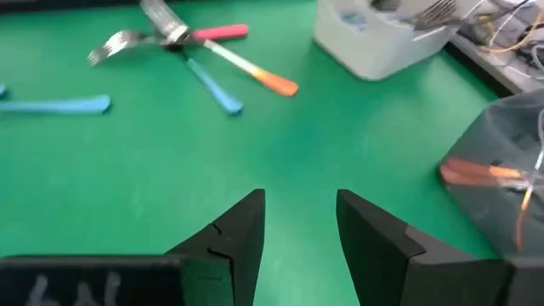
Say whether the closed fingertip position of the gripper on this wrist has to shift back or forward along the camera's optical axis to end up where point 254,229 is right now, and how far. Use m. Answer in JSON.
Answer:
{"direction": "back", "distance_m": 0.028}

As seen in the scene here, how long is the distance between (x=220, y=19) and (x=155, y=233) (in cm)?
31.0

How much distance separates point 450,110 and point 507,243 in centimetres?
17.3

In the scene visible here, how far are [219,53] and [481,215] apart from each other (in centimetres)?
32.2

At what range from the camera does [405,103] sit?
0.341 m

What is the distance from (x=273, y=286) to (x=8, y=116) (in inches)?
11.09

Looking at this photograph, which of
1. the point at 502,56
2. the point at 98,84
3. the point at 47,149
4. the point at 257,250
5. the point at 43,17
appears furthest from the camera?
the point at 502,56

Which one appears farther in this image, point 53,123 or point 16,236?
point 53,123

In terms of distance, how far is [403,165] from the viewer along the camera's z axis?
11.16 inches

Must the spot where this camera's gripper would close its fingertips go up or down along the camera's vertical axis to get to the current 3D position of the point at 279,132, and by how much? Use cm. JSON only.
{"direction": "up", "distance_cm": 4.2}

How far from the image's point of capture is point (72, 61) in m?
0.303

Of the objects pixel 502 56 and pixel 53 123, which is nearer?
pixel 53 123

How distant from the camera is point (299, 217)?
0.234m

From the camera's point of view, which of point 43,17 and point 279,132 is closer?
point 279,132

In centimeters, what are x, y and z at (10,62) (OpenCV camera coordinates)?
(-28.3, -9.7, 29.0)

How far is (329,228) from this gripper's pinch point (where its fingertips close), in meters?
0.134

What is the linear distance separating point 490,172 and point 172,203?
0.862 ft

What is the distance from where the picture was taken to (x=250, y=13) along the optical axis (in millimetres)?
413

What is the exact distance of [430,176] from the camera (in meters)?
0.279

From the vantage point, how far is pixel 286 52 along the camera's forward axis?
1.205 ft

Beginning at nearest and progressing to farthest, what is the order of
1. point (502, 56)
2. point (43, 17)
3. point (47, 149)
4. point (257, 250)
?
point (257, 250) < point (47, 149) < point (43, 17) < point (502, 56)

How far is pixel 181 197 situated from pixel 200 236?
17.3 cm

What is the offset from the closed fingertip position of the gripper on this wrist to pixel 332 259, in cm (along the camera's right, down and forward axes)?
(3.2, 6.4, 10.8)

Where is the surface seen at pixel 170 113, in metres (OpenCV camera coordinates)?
(-0.110, -0.042, 0.280)

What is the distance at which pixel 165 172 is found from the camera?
0.242 meters

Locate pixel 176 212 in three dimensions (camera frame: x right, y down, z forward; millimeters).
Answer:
(-82, 46, 222)

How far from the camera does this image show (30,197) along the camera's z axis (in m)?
0.212
